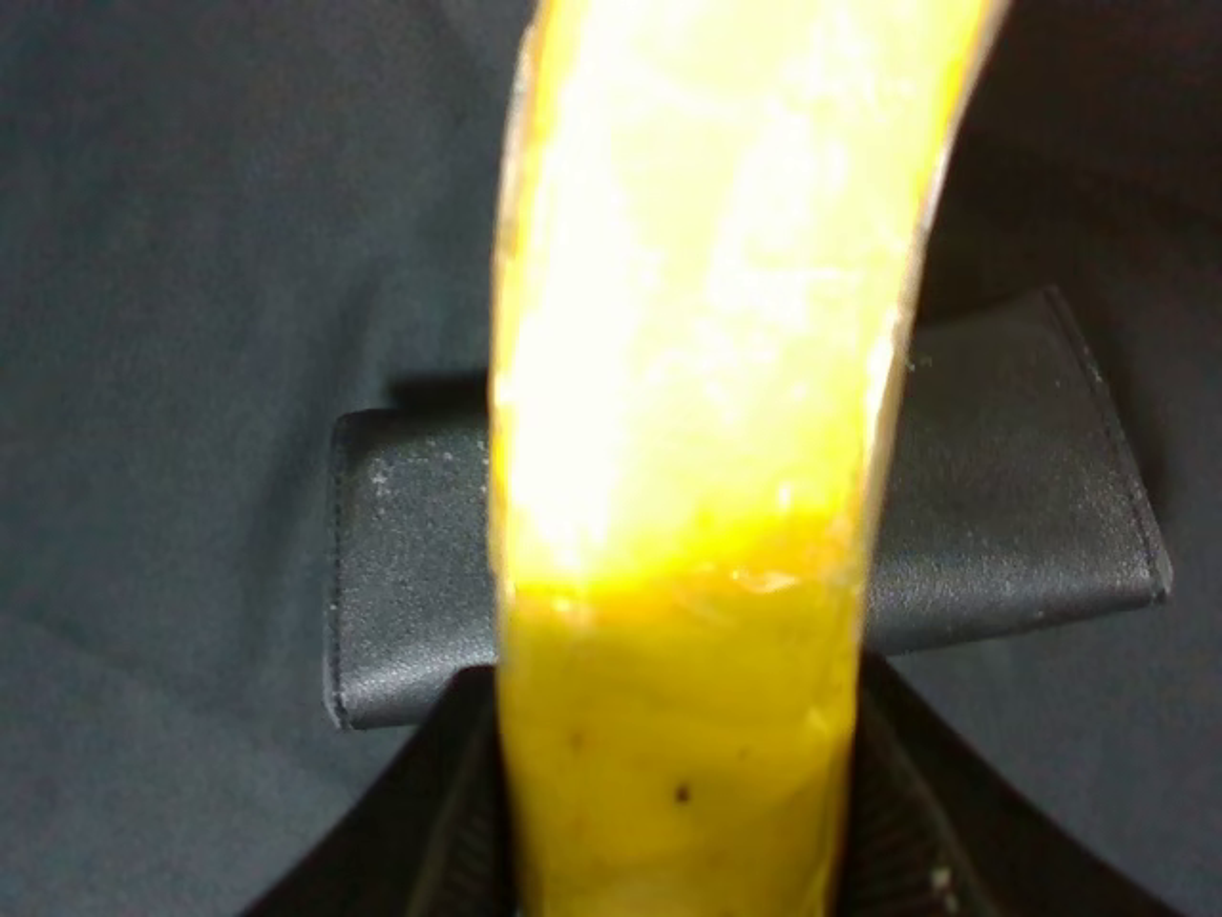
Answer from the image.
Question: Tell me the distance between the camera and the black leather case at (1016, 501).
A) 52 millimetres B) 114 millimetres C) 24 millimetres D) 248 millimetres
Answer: D

